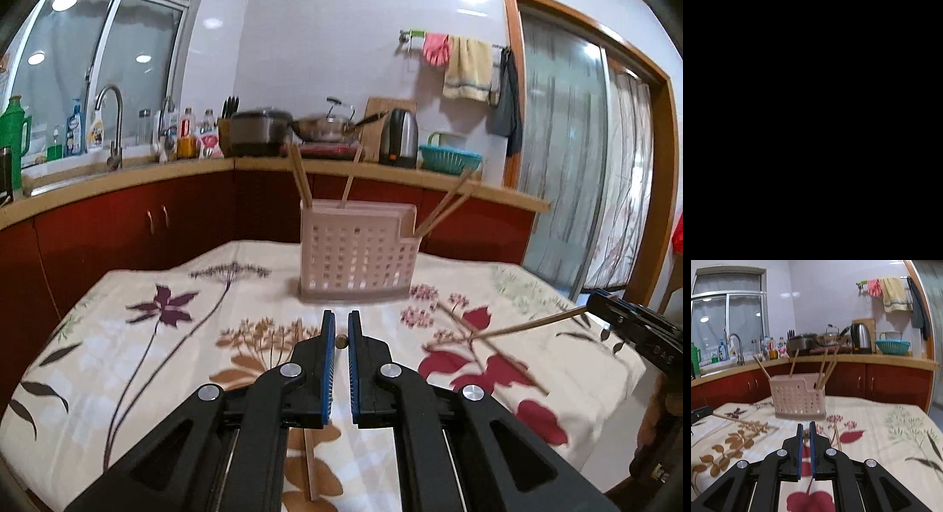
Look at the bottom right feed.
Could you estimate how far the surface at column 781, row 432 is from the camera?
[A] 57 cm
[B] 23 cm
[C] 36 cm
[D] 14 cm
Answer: C
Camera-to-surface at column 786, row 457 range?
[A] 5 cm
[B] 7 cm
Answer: B
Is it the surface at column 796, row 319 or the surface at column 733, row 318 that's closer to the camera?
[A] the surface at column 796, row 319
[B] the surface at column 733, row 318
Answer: B
